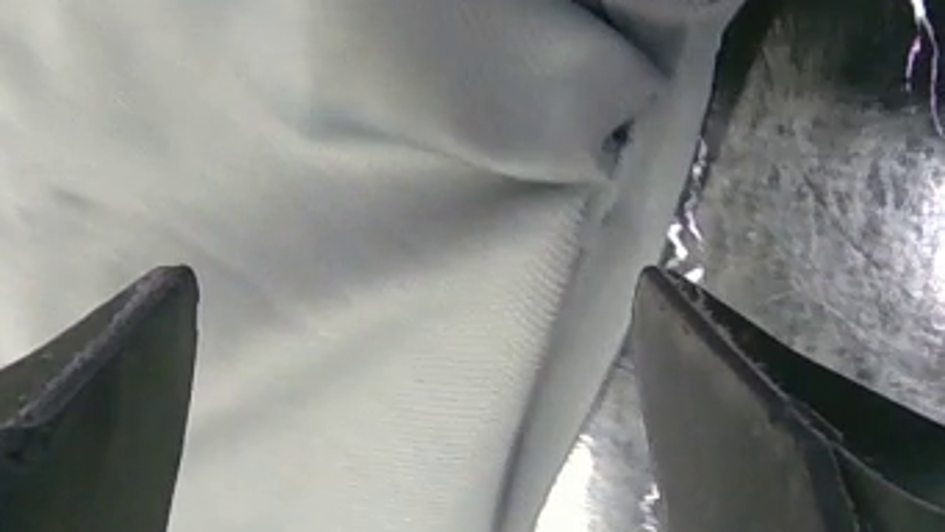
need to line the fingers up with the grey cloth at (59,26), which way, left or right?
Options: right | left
left
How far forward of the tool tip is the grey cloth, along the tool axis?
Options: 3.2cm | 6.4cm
6.4cm
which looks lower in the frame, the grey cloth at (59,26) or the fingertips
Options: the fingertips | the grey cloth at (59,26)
the fingertips
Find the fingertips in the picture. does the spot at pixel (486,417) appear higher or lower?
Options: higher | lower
lower
